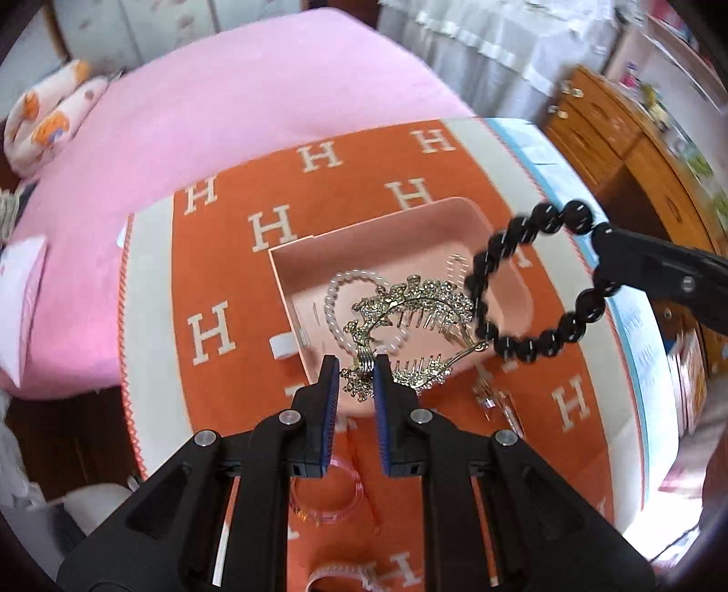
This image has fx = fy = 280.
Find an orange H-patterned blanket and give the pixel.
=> [219, 327]
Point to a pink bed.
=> [227, 91]
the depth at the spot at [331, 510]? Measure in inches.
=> Its depth is about 6.6 in.
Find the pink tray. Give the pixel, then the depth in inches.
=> [377, 222], 8.5 in
